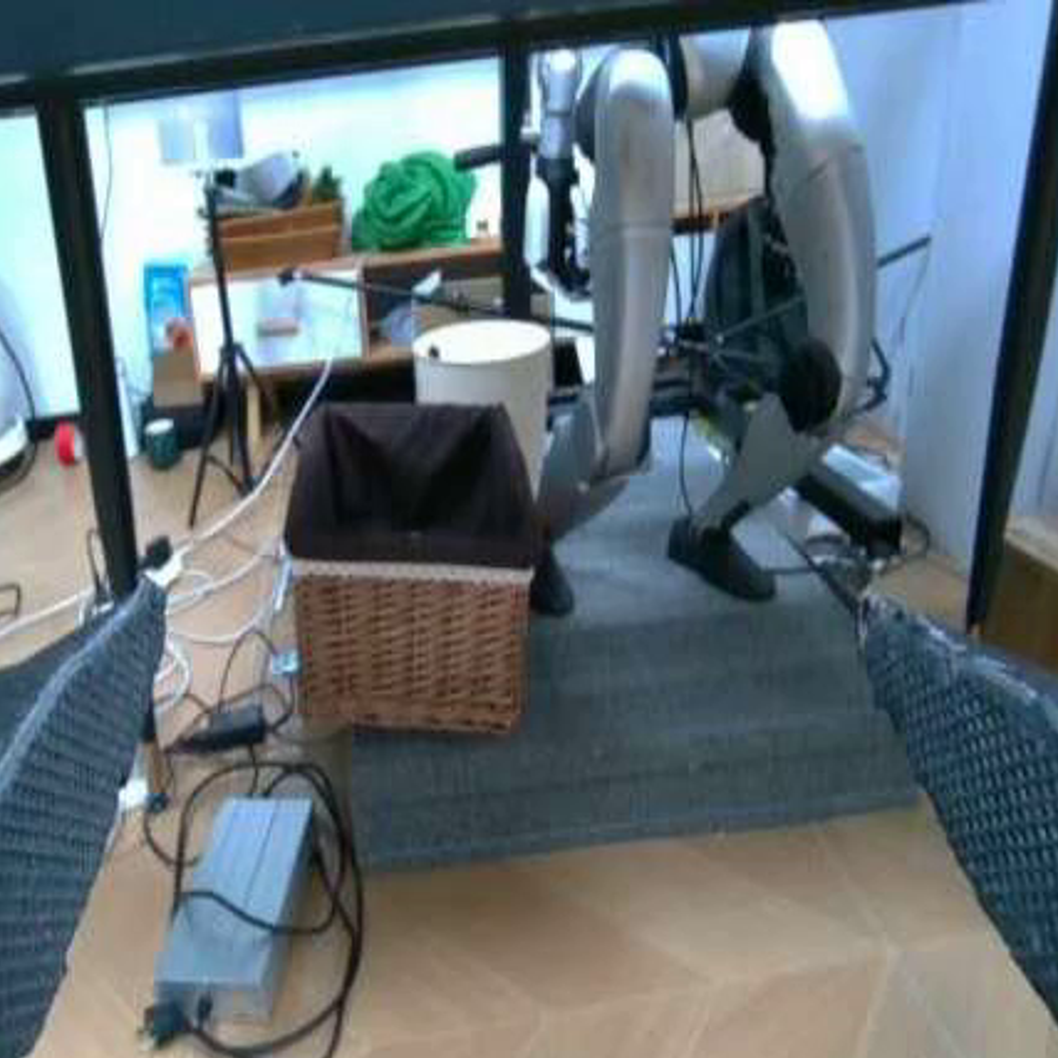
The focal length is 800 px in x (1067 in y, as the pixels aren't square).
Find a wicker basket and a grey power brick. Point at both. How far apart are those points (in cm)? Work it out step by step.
Wicker basket: pixel (412, 642), depth ≈ 102.5 cm
Grey power brick: pixel (219, 960), depth ≈ 92.5 cm
Offset across the image ≈ 35.2 cm
Depth offset = 102.5 - 92.5 = 10.0 cm
Total distance = sqrt(offset across the image^2 + depth offset^2) = sqrt(35.2^2 + 10.0^2) = 36.6 cm
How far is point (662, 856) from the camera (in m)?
1.053
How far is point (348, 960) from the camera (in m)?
0.963
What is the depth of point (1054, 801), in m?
0.086
